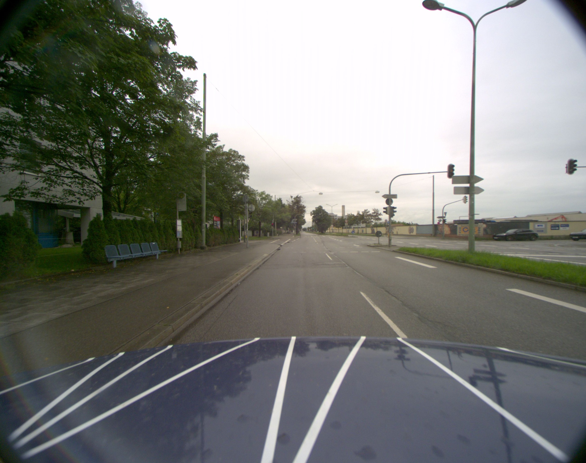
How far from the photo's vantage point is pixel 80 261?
25.6ft

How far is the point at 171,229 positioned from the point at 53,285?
624 cm

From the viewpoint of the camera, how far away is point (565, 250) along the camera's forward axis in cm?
1432

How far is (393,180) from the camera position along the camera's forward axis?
1596 cm

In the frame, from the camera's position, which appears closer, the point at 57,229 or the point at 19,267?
the point at 19,267

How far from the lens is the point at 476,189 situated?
850 cm

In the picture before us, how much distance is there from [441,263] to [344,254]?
5.38 m

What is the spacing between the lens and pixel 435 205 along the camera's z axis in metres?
38.0

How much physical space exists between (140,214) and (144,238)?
23051 mm

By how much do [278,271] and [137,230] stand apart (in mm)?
6337

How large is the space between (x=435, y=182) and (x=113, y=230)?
149ft

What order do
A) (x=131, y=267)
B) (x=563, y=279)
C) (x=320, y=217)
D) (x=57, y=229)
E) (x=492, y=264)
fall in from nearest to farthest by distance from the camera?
1. (x=563, y=279)
2. (x=492, y=264)
3. (x=131, y=267)
4. (x=57, y=229)
5. (x=320, y=217)

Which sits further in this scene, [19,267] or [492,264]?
[492,264]

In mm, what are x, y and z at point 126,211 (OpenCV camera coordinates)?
(-22954, -3072, 28262)

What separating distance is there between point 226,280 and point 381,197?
13.6m

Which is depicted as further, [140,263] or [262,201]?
[262,201]

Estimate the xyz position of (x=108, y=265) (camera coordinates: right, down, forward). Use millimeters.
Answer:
(-6500, 1129, 7212)

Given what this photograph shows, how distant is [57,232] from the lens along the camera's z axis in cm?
1450

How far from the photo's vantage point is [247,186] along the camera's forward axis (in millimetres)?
22813

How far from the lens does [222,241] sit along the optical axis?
59.3 ft

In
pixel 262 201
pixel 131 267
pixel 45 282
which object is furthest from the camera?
pixel 262 201

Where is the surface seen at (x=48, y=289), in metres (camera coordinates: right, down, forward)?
(-6.22, 1.39, 5.20)

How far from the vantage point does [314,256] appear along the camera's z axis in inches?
495
